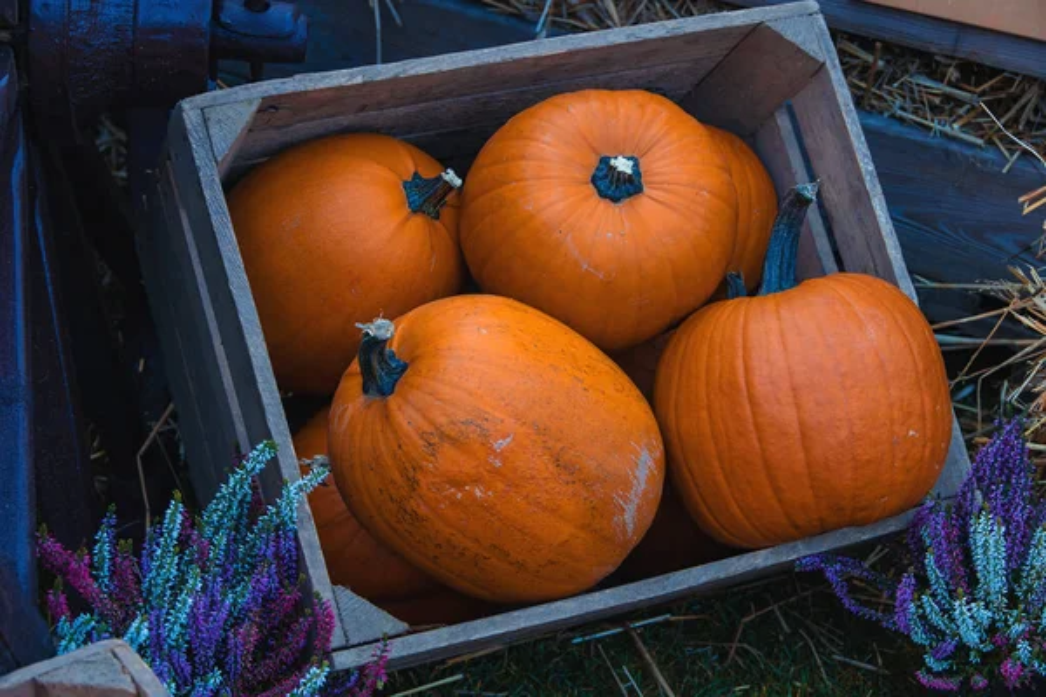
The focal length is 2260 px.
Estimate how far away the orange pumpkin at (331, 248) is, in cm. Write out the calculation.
Opposite edges: (329, 135), (327, 395)
Physical span ≈ 19.4 cm
Apparent span = sqrt((329 - 327)^2 + (395 - 135)^2) = 260 px
Depth = focal length * physical span / apparent span = 2260 * 19.4 / 260 = 168.6 cm
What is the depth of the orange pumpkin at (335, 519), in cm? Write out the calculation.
Opposite edges: (309, 419), (413, 594)
Physical span ≈ 15.2 cm
Apparent span = sqrt((413 - 309)^2 + (594 - 419)^2) = 204 px
Depth = focal length * physical span / apparent span = 2260 * 15.2 / 204 = 168.4 cm
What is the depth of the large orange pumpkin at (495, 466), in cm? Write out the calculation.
Opposite edges: (327, 443), (663, 443)
Physical span ≈ 23.0 cm
Apparent span = 663 - 327 = 336 px
Depth = focal length * physical span / apparent span = 2260 * 23.0 / 336 = 154.7 cm
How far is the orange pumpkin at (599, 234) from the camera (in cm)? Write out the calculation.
Opposite edges: (459, 219), (737, 219)
Physical span ≈ 20.3 cm
Apparent span = 737 - 459 = 278 px
Depth = focal length * physical span / apparent span = 2260 * 20.3 / 278 = 165.0 cm
